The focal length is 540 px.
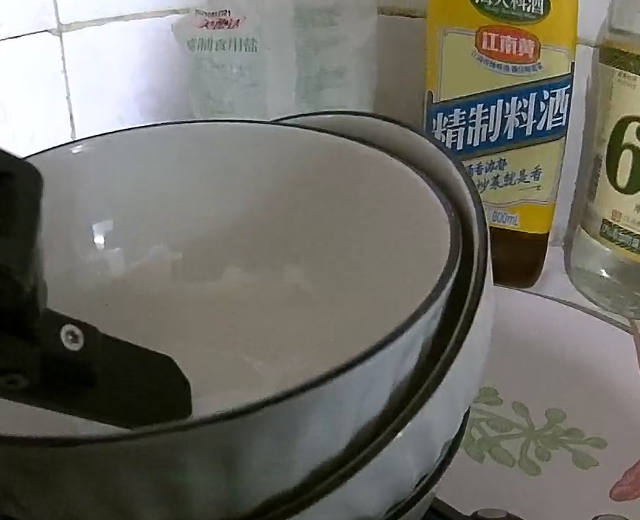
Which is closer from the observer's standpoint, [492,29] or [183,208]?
[183,208]

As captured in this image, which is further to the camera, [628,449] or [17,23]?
[17,23]

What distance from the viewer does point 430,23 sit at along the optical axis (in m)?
0.243

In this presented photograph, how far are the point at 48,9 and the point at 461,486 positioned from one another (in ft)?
1.299

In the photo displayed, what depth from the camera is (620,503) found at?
0.161 metres

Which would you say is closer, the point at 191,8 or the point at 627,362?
the point at 627,362

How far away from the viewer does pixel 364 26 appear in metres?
0.282

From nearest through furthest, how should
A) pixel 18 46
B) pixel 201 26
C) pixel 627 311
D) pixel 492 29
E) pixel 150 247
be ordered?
1. pixel 150 247
2. pixel 492 29
3. pixel 627 311
4. pixel 201 26
5. pixel 18 46

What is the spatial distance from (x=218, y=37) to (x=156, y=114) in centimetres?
9.5

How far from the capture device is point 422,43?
0.297 meters

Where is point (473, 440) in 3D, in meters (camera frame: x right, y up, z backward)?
(0.058, -0.063, -0.187)

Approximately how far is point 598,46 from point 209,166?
248 mm

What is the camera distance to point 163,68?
346 mm

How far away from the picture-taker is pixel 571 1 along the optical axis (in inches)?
8.56

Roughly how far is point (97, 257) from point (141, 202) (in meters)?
0.020

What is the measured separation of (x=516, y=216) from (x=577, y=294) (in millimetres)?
57

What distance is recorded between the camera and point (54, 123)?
0.386 m

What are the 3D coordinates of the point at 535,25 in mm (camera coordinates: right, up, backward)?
(104, 110, -224)

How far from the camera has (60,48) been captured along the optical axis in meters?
0.353

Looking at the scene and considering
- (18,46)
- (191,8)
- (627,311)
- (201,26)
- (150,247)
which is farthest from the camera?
(18,46)

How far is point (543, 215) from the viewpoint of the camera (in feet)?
0.876

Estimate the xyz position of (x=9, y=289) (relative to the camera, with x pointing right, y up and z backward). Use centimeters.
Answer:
(-4.5, -0.3, -7.1)

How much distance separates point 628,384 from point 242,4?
278 millimetres
